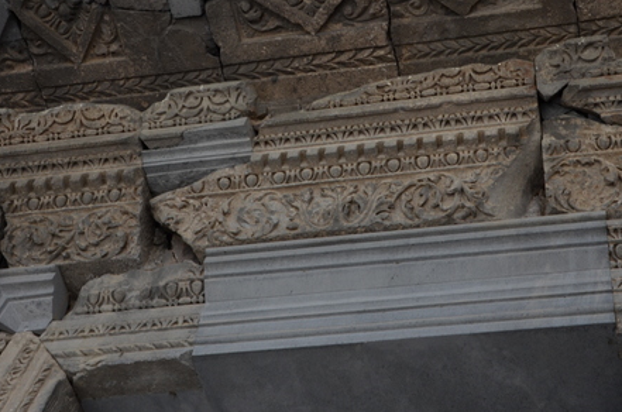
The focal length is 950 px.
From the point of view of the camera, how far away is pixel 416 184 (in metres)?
3.26

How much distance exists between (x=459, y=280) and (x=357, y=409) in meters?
0.54

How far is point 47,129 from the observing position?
3815 mm

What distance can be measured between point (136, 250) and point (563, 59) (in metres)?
1.69

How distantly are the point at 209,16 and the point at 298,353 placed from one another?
184cm

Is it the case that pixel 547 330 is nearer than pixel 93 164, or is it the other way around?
pixel 547 330

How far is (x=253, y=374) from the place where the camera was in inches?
122

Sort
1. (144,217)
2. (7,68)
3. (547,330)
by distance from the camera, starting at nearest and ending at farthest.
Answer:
(547,330)
(144,217)
(7,68)

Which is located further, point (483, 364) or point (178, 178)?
point (178, 178)

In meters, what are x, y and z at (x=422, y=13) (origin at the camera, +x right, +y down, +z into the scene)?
(0.49, -0.85, 4.13)

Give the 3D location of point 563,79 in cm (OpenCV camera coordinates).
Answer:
(90, -45, 332)

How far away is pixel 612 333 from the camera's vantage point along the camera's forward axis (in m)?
2.78

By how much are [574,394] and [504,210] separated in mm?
640

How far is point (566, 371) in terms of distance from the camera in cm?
290

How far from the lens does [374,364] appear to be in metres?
3.01

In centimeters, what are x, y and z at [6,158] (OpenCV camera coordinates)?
(-116, -18, 379)

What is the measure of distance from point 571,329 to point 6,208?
218 centimetres

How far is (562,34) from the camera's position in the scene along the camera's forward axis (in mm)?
4018

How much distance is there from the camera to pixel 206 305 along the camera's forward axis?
3233 millimetres

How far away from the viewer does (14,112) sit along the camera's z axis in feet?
12.8

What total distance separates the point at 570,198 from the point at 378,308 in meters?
0.73

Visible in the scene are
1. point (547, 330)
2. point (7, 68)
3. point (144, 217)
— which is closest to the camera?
point (547, 330)

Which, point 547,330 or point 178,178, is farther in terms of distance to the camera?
point 178,178
